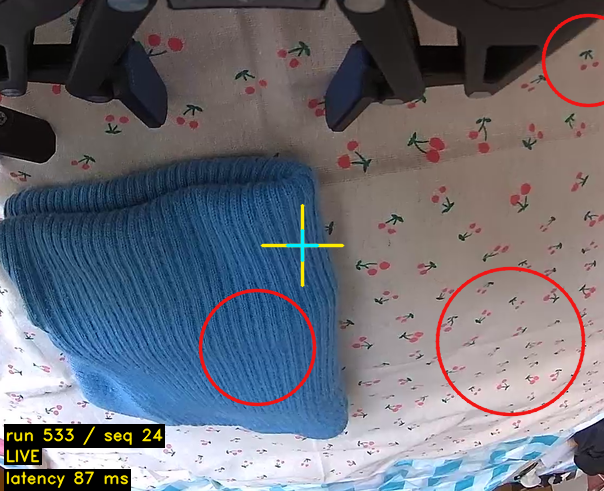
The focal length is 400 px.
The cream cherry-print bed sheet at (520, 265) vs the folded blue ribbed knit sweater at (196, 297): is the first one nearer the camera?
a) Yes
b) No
b
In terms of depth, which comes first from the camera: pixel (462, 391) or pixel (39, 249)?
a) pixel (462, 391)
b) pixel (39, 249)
b
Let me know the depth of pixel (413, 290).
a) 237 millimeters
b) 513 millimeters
a
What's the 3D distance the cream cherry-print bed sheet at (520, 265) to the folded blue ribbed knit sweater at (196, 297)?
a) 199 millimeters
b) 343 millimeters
a
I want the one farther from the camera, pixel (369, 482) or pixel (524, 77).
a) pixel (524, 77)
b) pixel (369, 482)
b
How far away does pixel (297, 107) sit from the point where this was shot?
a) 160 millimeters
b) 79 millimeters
a
